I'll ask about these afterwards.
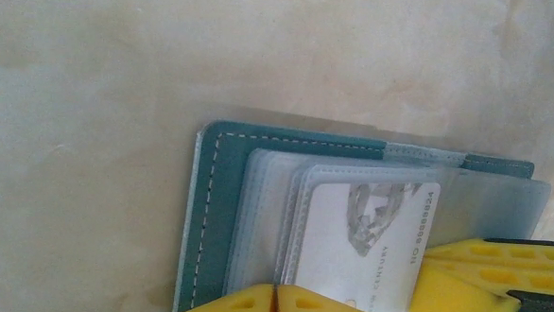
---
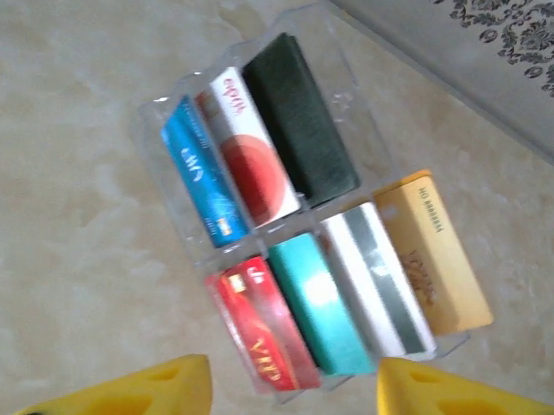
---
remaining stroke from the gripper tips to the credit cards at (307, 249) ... 12.0 cm
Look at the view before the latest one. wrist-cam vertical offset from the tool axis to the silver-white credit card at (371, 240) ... 0.8 cm up
